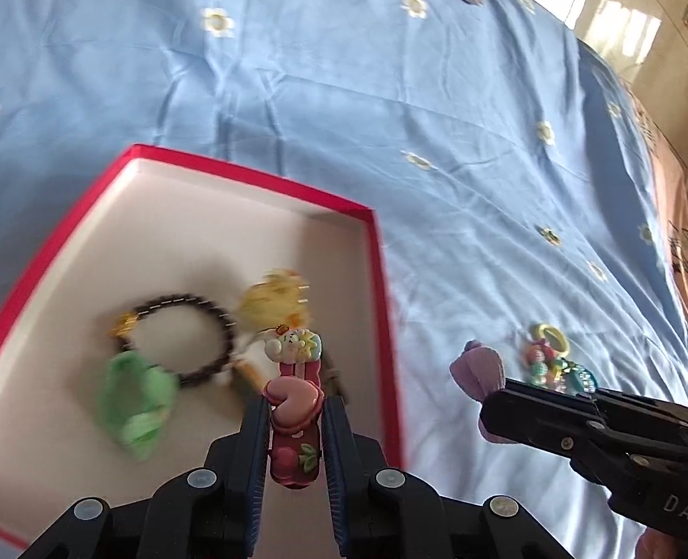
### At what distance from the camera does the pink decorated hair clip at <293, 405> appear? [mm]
113

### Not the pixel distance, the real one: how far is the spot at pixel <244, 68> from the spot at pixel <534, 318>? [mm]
450

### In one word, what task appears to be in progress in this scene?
Sorting

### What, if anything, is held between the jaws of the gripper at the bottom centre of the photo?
The gripper is holding a small red and pink decorated item that resembles a hair clip.

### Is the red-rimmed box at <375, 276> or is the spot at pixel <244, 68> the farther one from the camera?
spot at pixel <244, 68>

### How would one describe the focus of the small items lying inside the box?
Somewhat blurry

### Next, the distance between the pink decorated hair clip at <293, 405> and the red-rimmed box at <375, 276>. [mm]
165

